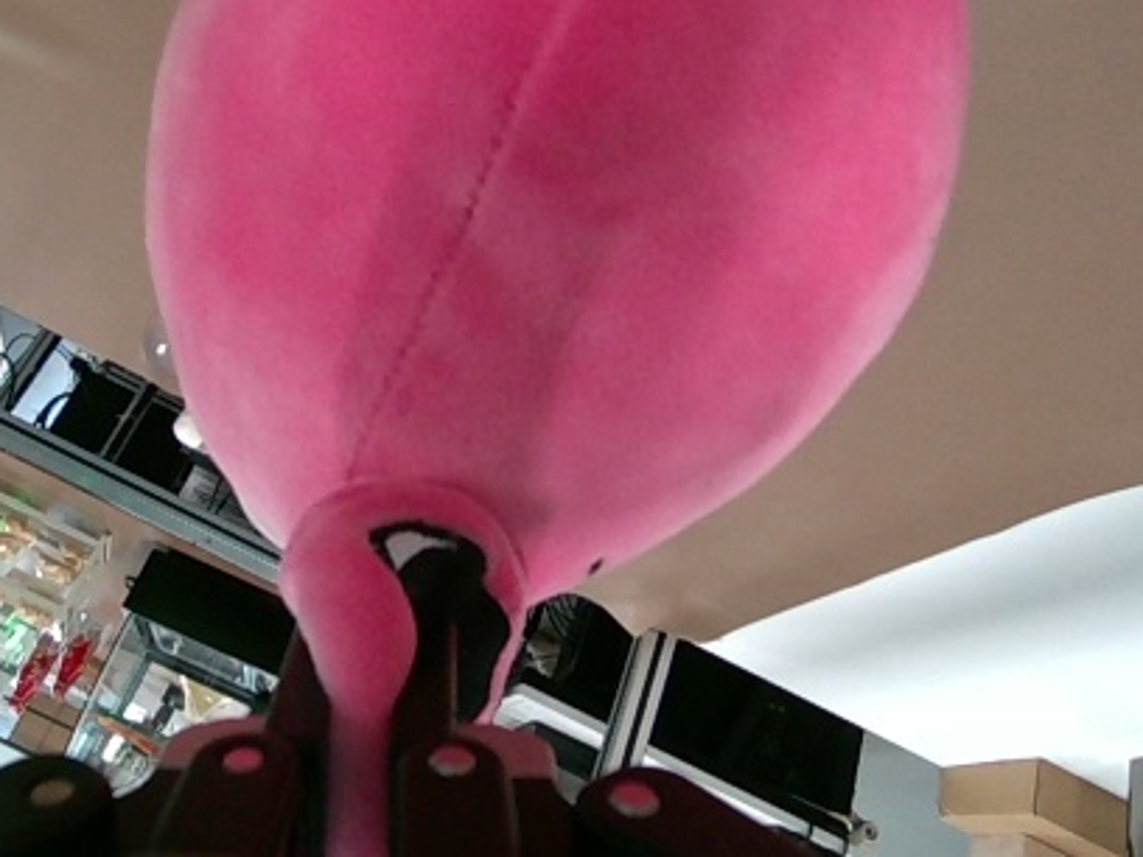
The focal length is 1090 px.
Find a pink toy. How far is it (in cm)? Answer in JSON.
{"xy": [561, 102], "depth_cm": 15.4}
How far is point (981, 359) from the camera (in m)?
0.696
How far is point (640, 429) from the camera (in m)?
0.158
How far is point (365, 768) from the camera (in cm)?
12.7
